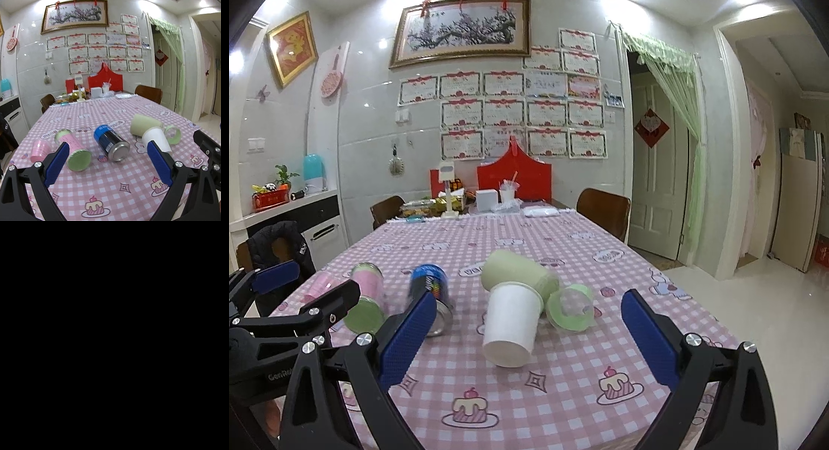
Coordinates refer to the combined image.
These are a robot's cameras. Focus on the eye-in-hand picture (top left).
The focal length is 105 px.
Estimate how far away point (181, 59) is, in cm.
152.8
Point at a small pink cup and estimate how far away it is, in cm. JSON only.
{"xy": [40, 150], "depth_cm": 23.4}
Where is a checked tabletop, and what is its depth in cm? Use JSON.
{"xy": [107, 187], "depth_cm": 19.1}
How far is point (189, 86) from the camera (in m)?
1.67
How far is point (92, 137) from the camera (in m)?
0.38
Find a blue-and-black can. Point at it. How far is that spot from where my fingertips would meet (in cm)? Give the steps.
Where the fingertips would meet: at (107, 141), depth: about 13.1 cm
Blue-and-black can: at (111, 142), depth: about 25.1 cm
Ahead = object depth - fingertip depth = 25.1 - 13.1 = 12.0 cm
Right of the fingertips: about 0.9 cm
Down from the fingertips: about 3.7 cm
Distance = sqrt(ahead^2 + right^2 + down^2) = sqrt(12.0^2 + 0.9^2 + 3.7^2) = 12.6 cm
